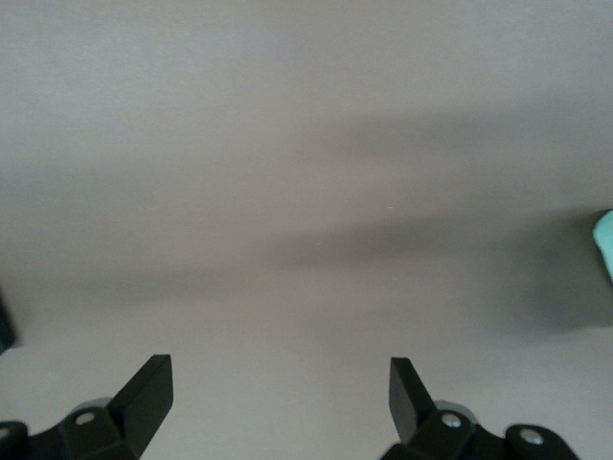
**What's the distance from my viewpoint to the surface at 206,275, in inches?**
13.1in

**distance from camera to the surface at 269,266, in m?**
0.332m

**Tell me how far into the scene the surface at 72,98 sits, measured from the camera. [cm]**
27.5cm

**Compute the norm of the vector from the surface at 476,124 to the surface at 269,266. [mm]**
209mm

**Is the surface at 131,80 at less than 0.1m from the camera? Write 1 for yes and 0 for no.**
0

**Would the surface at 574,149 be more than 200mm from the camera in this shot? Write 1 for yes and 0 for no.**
1

